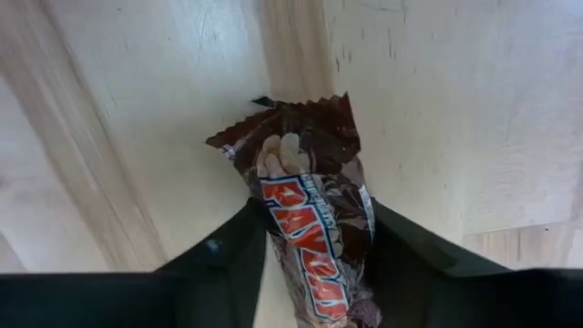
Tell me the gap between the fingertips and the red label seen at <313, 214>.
Right now, the red label seen at <313, 214> is 1.1 inches from the gripper tips.

